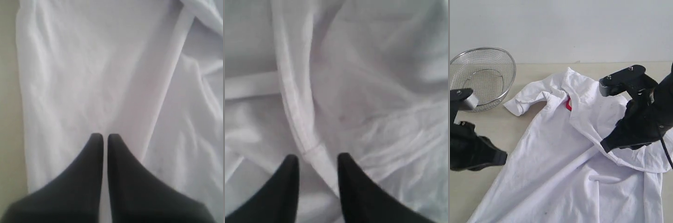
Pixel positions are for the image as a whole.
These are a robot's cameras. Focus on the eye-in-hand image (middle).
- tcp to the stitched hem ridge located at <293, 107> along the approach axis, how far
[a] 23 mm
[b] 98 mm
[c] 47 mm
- [b] 98 mm
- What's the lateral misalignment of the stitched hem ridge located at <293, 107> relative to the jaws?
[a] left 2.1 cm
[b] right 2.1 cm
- [a] left 2.1 cm
